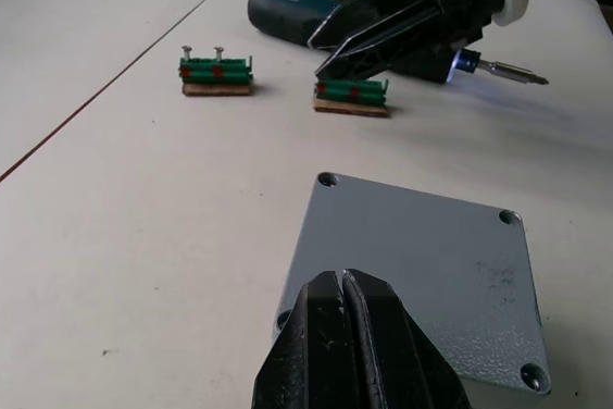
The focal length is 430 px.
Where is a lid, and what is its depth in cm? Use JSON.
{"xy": [430, 274], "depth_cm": 13.0}
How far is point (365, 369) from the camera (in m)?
0.065
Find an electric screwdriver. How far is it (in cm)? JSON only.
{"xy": [298, 13], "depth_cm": 32.7}
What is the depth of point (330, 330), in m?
0.070
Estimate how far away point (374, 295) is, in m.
0.078
